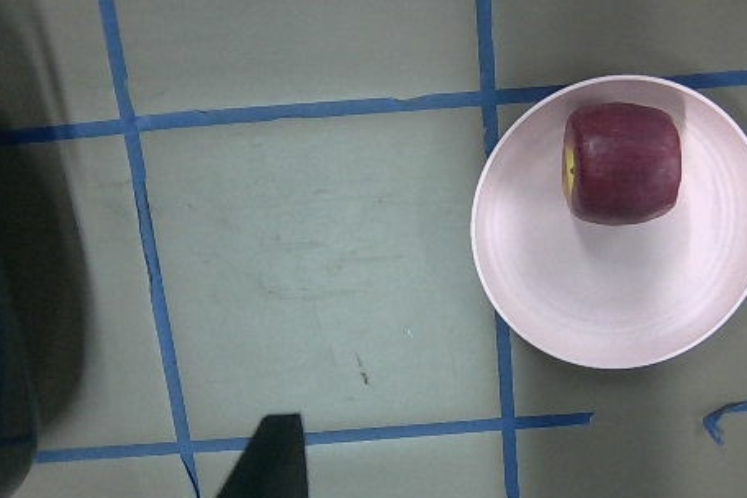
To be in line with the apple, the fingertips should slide 64 millimeters right.
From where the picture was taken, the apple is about 440 millimeters away.
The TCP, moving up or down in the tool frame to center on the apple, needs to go 26 millimeters up.
